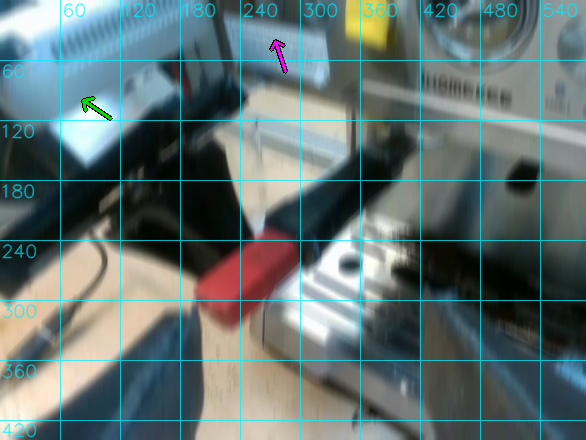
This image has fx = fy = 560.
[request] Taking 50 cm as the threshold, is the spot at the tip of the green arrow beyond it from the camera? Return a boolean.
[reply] false
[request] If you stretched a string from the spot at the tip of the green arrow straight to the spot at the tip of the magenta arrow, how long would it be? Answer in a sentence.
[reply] The actual distance between the spot at the tip of the green arrow and the spot at the tip of the magenta arrow is close to 10.5 cm.
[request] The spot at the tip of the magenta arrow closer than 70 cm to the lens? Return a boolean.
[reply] true
